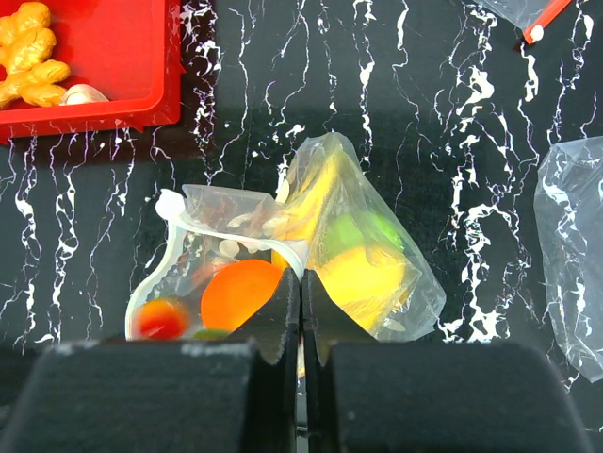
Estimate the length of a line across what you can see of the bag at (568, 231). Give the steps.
True size ≈ 21.7 cm
Edge pixels: (568, 142), (568, 360)
Size in the image = 360 − 142 = 218 px
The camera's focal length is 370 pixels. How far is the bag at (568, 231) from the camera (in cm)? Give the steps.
Depth = focal length × true size ÷ size in the image = 370 × 21.7 ÷ 218 = 36.8 cm
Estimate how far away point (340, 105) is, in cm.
41.4
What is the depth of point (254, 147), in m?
0.420
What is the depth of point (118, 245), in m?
0.425
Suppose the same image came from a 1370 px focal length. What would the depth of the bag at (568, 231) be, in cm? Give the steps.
Depth = focal length × true size ÷ size in the image = 1370 × 21.7 ÷ 218 = 136.4 cm
